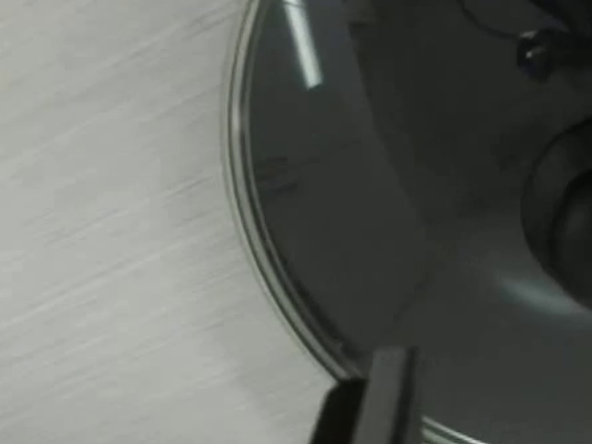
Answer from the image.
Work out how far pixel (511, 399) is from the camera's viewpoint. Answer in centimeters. 39.5
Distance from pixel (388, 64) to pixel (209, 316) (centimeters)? 16.9
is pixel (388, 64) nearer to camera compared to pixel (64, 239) Yep
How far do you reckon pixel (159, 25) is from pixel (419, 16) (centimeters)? 11.2
